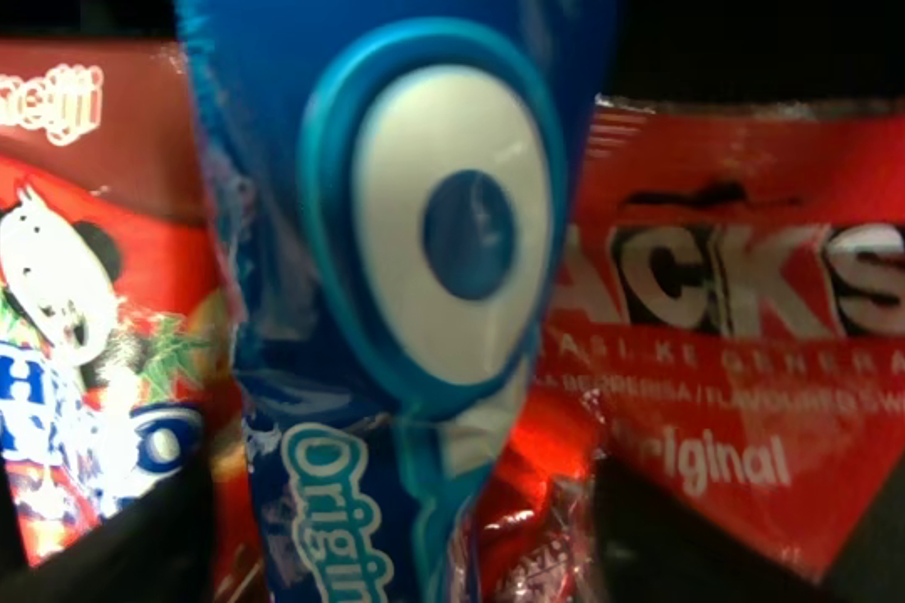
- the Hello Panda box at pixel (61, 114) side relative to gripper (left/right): left
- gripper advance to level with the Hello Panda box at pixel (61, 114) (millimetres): 6
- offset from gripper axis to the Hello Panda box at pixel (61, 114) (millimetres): left 46 / up 63
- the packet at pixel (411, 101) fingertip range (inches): 2.7
